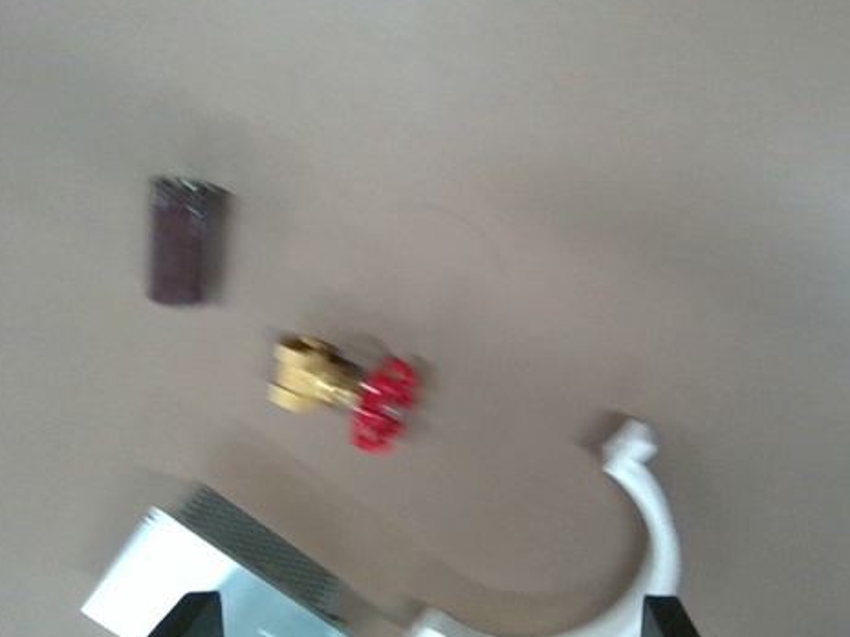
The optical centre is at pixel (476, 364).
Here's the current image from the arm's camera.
Input: Using a camera-centered coordinate system with x right, y down, z forward, where is the red valve, in cm?
Output: (-4.4, 1.2, 35.3)
Input: What are the coordinates, in cm, of the glossy dark cylindrical capacitor in a camera-centered frame with axes x right, y down, z forward?
Output: (-14.4, -7.9, 34.9)
